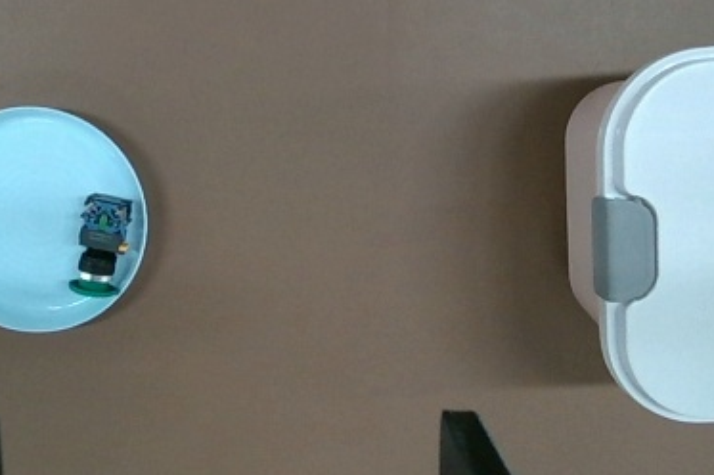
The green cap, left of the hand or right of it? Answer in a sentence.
The lateral correction needed for the green cap is to the left.
